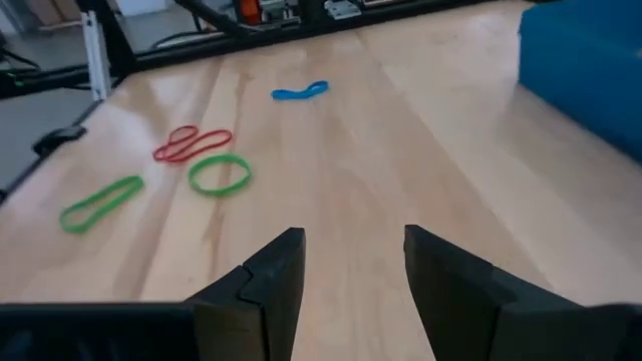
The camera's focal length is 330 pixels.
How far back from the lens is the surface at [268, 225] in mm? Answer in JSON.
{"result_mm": 241}
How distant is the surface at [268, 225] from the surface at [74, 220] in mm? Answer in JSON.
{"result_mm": 180}
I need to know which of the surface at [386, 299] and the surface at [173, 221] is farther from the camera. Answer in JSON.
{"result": "surface at [173, 221]"}
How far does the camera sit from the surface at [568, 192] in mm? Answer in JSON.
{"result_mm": 223}
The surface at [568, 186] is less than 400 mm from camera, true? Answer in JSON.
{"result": true}
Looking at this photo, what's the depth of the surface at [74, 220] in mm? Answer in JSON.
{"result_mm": 280}
